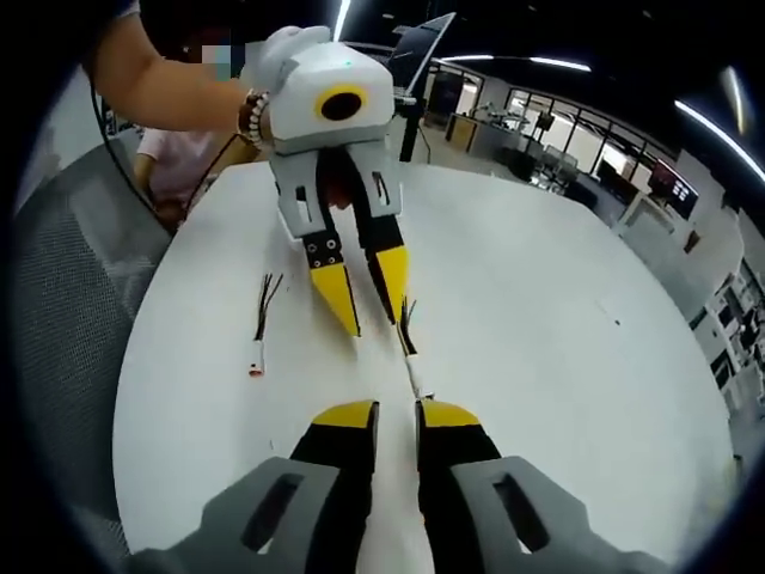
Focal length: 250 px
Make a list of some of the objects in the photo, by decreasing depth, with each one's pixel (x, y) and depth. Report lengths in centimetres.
gray mesh chair: [534, 150], 387.6 cm
office desk: [475, 138], 387.3 cm
gray mesh chair: [551, 156], 375.3 cm
gray mesh chair: [567, 170], 361.4 cm
black computer monitor: [544, 121], 314.6 cm
white cable with wires: [420, 391], 16.4 cm
white cable with wires: [257, 365], 15.7 cm

